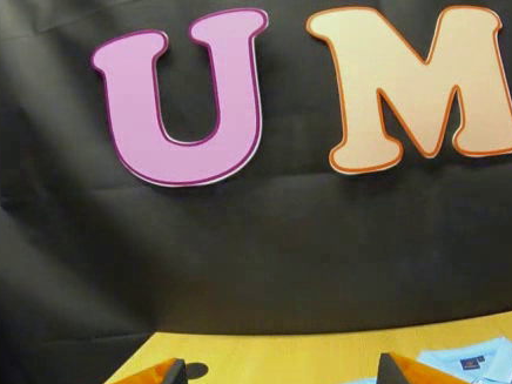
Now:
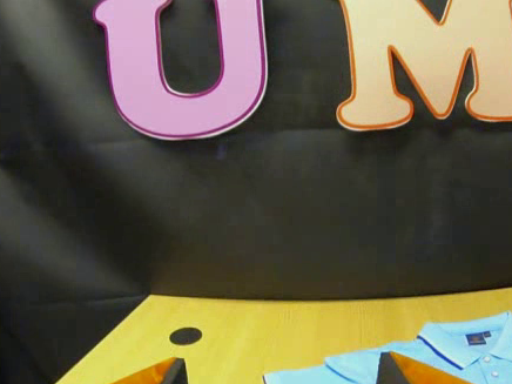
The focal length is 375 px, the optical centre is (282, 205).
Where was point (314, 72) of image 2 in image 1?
[306, 117]
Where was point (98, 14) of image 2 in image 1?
[96, 61]
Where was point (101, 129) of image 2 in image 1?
[104, 176]
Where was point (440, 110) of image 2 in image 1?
[429, 150]
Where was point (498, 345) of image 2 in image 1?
[491, 369]
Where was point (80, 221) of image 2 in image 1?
[86, 262]
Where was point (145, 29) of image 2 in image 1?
[142, 78]
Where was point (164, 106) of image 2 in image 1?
[165, 154]
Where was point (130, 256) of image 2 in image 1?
[135, 296]
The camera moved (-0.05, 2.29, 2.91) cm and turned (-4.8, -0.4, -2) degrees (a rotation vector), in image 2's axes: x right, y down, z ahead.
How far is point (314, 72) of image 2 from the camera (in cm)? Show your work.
Same point in image 1: (306, 117)
Lens distortion: too large to triangulate
Estimated depth: about 51.9 cm
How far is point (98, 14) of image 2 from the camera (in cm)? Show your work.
Same point in image 1: (96, 61)
Lens distortion: too large to triangulate
Estimated depth: about 51.4 cm
